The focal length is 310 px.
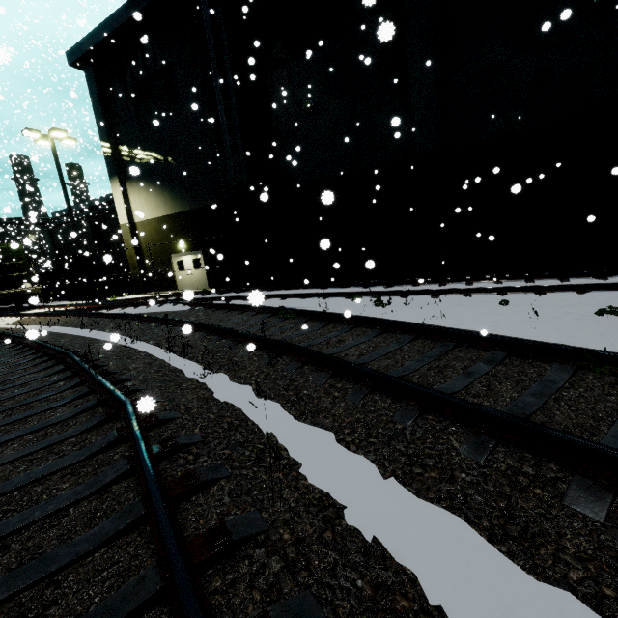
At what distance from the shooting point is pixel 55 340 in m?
9.53

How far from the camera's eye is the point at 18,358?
7.89 meters

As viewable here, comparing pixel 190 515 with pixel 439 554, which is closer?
pixel 439 554

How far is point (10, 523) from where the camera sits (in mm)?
2525

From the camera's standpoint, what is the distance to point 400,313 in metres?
8.30

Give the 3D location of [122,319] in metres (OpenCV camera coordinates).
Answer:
(-7.03, 0.38, 11.62)

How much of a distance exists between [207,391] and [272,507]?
2756mm

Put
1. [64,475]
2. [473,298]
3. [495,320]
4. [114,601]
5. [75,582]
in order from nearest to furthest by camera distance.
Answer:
[114,601] → [75,582] → [64,475] → [495,320] → [473,298]

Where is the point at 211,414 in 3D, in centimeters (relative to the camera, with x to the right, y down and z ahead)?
(-127, 138, 404)

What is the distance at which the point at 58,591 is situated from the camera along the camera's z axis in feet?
6.51

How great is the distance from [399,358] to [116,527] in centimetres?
403

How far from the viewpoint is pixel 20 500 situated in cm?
284

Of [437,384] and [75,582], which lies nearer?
[75,582]

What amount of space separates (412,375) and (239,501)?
2.82 meters

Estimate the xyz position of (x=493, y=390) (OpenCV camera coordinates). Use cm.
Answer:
(222, 98, 371)

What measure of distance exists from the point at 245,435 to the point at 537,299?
7.81m

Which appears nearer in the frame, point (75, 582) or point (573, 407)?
point (75, 582)

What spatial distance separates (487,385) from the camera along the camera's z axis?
3.83m

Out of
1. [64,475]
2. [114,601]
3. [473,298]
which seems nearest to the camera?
[114,601]

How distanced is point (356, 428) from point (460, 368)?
197 centimetres

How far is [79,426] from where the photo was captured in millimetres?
3986

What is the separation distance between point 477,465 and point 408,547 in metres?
0.95

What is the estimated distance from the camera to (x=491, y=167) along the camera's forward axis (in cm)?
1150
